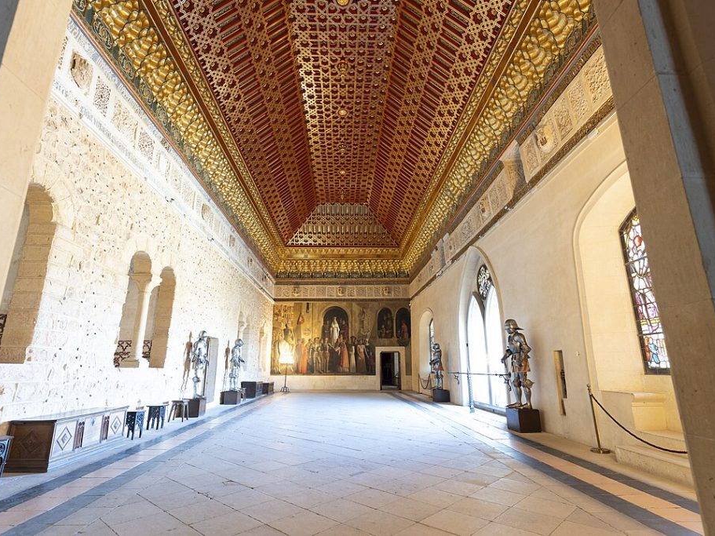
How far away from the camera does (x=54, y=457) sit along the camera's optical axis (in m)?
3.76

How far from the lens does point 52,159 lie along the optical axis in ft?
13.5

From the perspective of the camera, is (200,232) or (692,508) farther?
(200,232)

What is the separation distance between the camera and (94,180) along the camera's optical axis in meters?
4.94

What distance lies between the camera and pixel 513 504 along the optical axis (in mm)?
2842

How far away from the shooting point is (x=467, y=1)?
239 inches

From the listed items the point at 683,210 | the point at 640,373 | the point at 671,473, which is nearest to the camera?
the point at 683,210

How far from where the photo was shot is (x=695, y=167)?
4.71 ft

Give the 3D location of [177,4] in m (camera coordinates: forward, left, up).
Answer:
(5.66, 2.72, 4.00)

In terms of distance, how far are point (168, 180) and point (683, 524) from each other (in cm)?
814

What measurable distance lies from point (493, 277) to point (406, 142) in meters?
4.82

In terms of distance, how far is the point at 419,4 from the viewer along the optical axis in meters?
6.83

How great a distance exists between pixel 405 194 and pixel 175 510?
11.8m

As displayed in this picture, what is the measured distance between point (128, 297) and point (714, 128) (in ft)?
36.4

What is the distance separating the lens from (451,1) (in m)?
6.30

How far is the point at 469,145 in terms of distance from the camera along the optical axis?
327 inches

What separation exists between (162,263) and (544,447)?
6.81 m

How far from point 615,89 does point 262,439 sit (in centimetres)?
559

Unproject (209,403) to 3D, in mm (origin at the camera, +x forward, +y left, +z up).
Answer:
(10041, 3961, -3644)

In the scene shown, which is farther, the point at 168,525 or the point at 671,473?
the point at 671,473

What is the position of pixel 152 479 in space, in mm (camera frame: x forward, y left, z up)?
(3453, 1894, -1959)

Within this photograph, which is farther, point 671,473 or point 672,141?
point 671,473

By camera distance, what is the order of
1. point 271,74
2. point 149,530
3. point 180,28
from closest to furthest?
point 149,530 → point 180,28 → point 271,74
